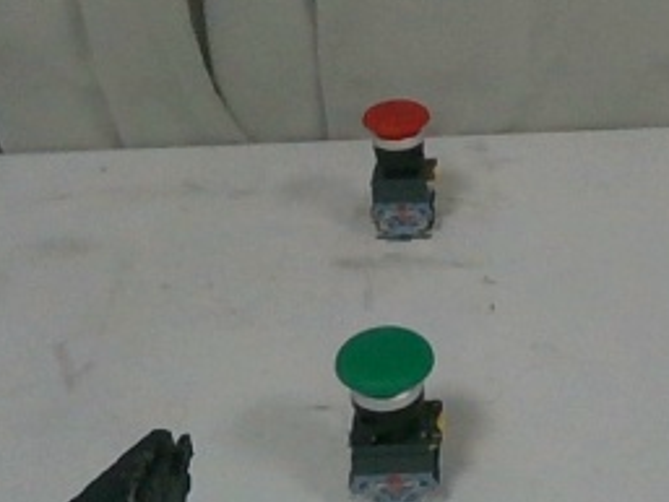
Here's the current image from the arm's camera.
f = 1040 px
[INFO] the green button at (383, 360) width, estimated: 3.8 cm
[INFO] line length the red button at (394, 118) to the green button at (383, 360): 21.5 cm
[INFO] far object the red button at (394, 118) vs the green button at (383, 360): the red button
